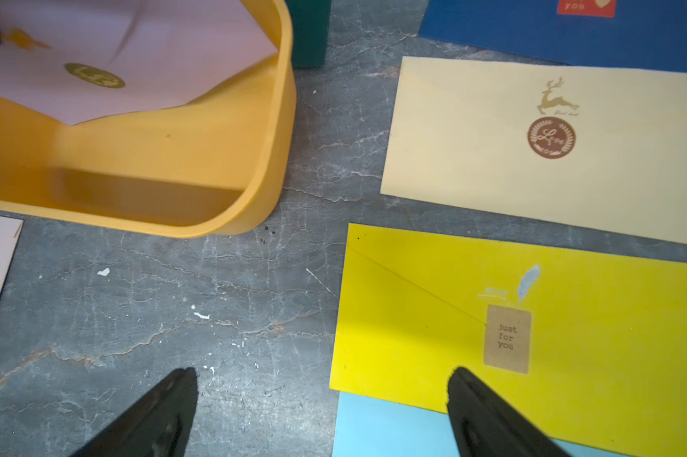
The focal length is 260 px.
**With x increasing rightward in the image, would sorting the list [the yellow envelope at (522, 290), the lilac envelope at (135, 59)] by descending x leave it unchanged?**
yes

**Scanning the photo from its right edge to its left, does the centre come after or before the lilac envelope at (135, 59)?**
before

**Which way, right or left, should you tell someone standing behind the camera and facing the same way to turn so the yellow envelope at (522, 290) is straight ahead?**
right

